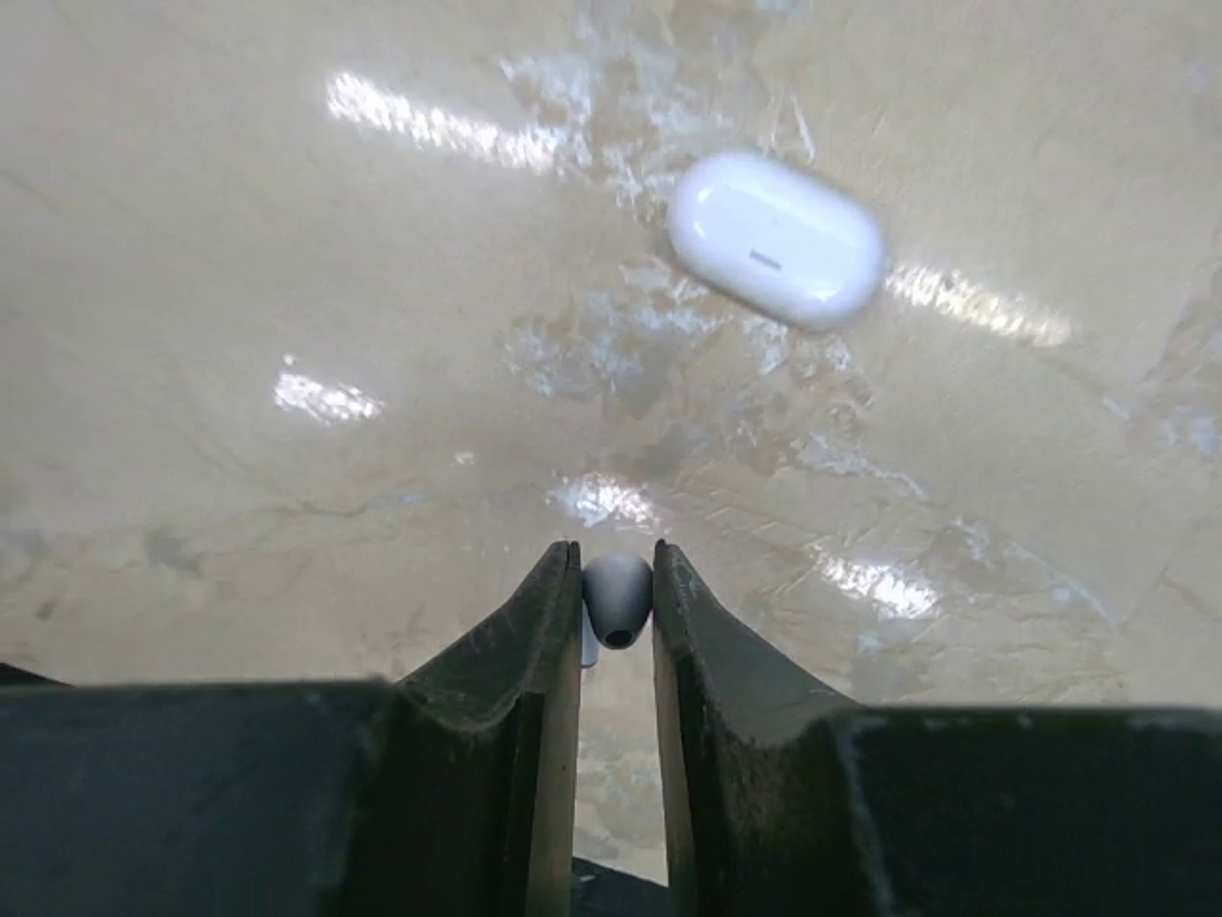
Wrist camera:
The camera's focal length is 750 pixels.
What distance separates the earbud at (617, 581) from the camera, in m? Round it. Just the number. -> 0.14
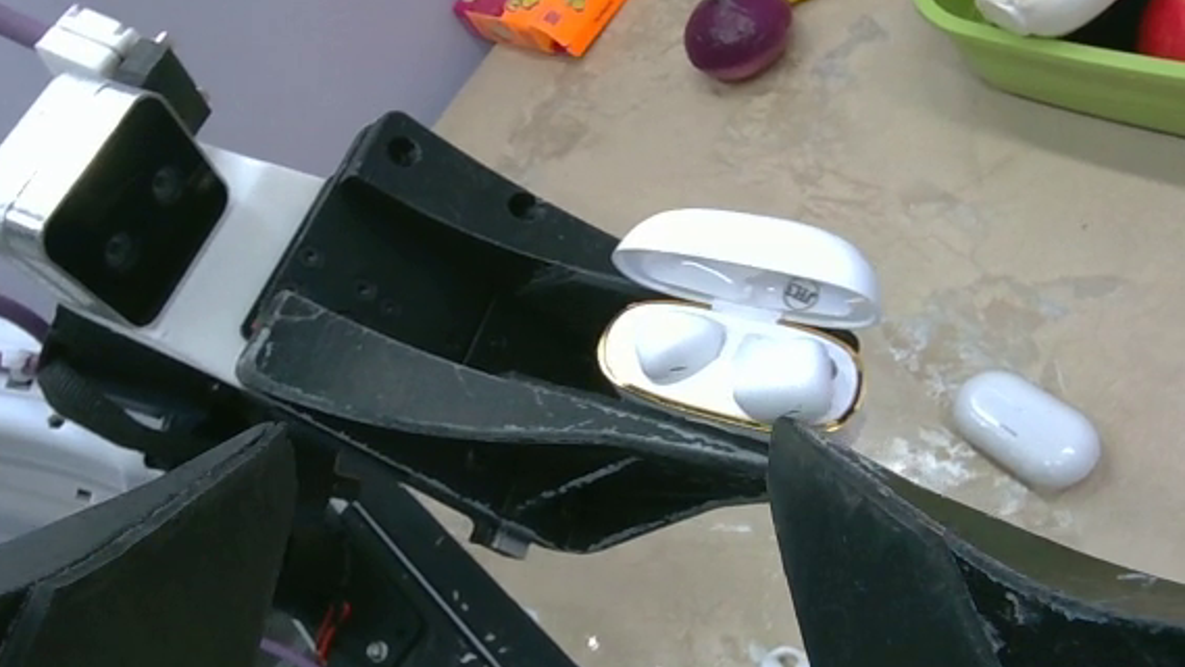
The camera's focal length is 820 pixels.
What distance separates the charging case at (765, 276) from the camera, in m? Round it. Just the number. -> 0.15
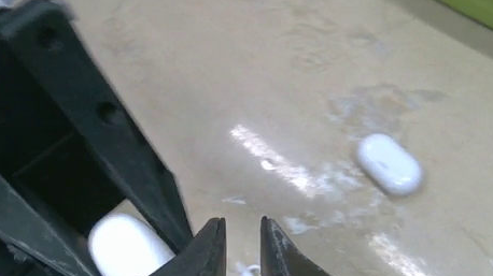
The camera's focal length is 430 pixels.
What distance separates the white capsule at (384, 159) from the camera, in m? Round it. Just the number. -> 0.39
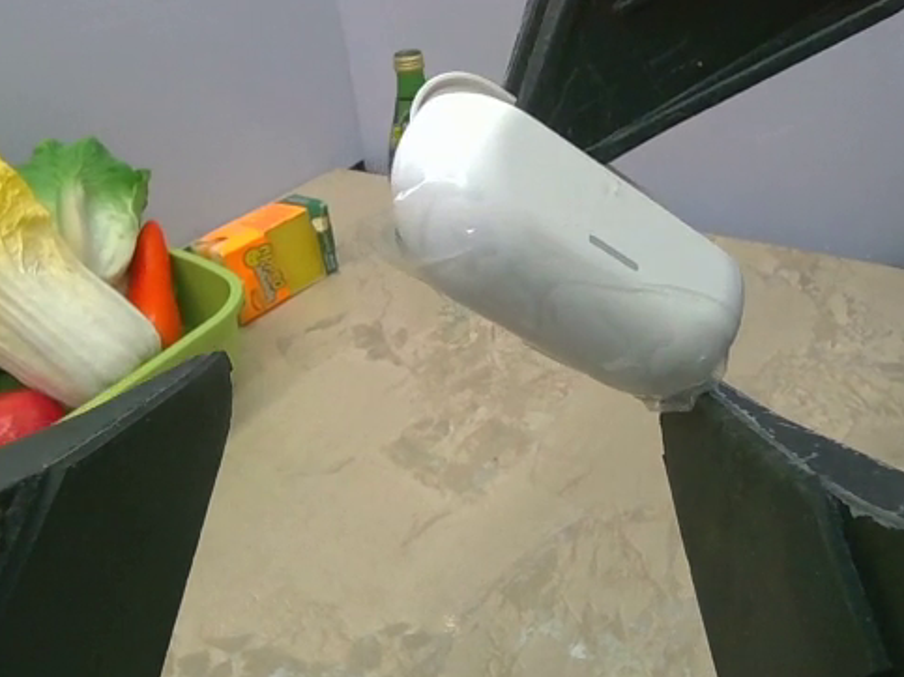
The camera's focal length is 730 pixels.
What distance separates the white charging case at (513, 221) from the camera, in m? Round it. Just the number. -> 0.10
